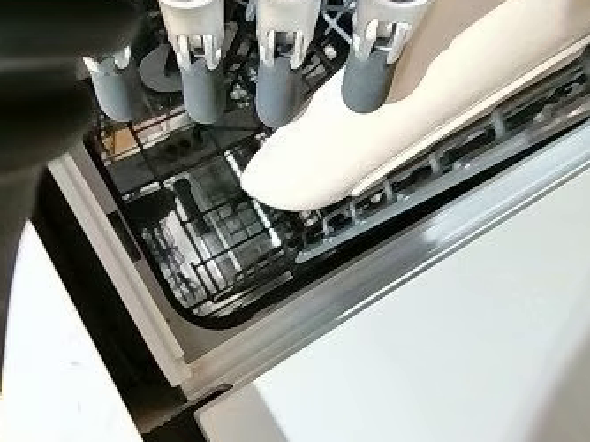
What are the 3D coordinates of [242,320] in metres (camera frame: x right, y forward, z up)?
(-0.030, 0.317, -0.058)

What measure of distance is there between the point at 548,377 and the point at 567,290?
0.05 m

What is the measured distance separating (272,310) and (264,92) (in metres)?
0.19

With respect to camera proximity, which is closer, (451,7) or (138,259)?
(451,7)

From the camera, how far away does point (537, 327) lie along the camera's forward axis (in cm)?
33.0

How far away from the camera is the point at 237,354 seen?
11.66 inches

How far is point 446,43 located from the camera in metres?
0.16

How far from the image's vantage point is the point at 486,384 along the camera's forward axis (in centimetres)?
30.8

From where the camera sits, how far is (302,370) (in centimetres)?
27.2

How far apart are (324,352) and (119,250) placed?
121 mm

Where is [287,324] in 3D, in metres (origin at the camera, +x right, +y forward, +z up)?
(-0.004, 0.303, -0.056)

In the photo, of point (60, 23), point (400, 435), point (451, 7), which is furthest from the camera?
point (400, 435)

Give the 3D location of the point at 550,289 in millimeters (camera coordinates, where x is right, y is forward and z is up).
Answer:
(140, 341, -39)

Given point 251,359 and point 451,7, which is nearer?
point 451,7

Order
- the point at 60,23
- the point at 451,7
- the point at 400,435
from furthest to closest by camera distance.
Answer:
the point at 400,435 → the point at 451,7 → the point at 60,23

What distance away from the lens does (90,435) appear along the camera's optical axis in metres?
0.21

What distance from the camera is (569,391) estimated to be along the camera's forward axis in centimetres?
32.7

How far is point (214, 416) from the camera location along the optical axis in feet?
0.82

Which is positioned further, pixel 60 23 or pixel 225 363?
pixel 225 363

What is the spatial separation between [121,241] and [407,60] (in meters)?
0.20

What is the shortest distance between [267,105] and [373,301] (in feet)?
0.55

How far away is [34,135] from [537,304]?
12.88 inches

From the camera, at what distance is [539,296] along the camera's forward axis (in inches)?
13.27
